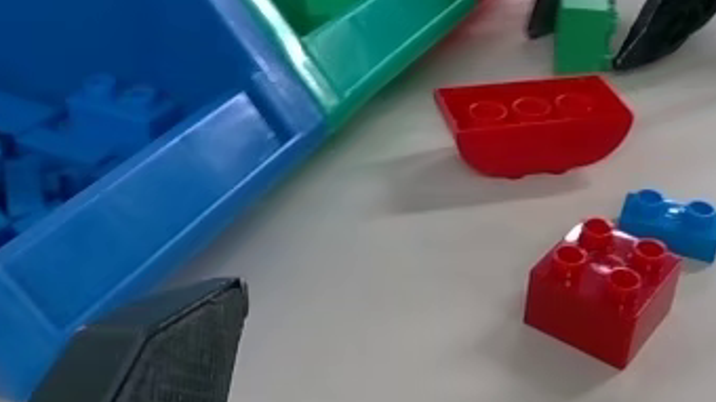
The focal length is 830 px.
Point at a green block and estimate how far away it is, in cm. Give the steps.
Position in the image: (588, 19)
Edges: (557, 27), (615, 27)
Span in the image = 615 - 557 = 58 px
Real span ≈ 2.4 cm
Distance from the camera = focal length × real span / span in the image = 830 × 2.4 / 58 = 34.3 cm
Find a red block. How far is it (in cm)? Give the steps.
Position in the image: (603, 289)
Edges: (542, 259), (664, 317)
Span in the image = √((664 - 542)² + (317 - 259)²) = 135 px
Real span ≈ 3.6 cm
Distance from the camera = focal length × real span / span in the image = 830 × 3.6 / 135 = 22.1 cm
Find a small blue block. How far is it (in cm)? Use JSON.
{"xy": [687, 226], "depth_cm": 25.2}
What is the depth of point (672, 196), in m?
0.277
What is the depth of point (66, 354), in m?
0.073
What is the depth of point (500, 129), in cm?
27.5
